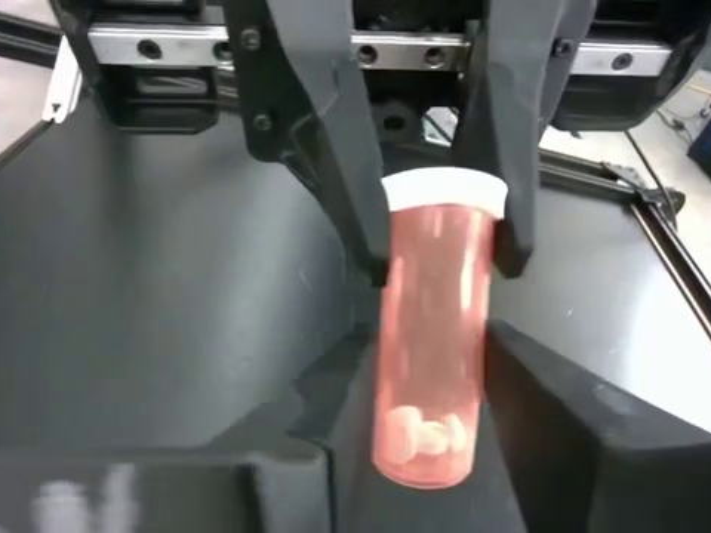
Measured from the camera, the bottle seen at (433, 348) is 9.8 cm away.
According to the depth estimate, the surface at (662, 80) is 14.9 cm from the camera.
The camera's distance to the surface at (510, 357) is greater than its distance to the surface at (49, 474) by 4.7 cm.
